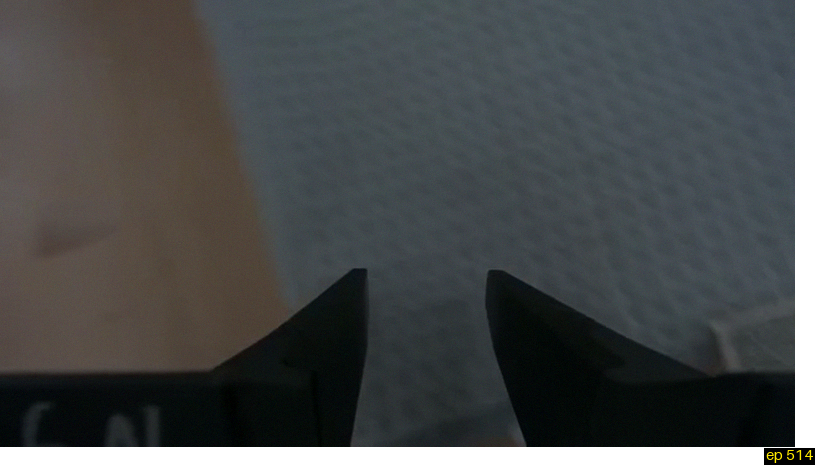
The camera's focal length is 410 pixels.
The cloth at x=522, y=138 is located 5.7 centimeters from the end effector's fingertips.
